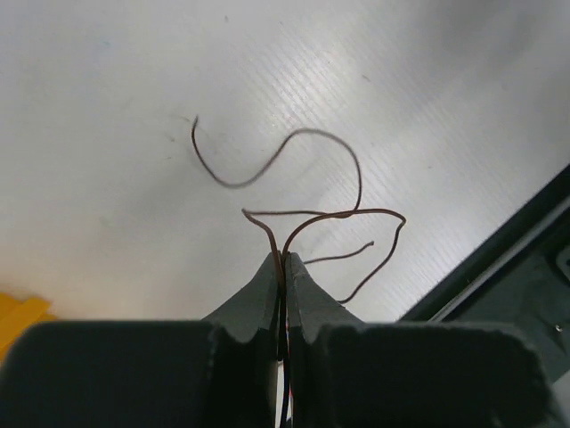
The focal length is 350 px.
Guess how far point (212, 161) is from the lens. 0.245m
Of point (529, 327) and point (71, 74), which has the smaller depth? point (71, 74)
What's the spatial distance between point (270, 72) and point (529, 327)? 0.312m
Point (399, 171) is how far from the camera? 0.265m
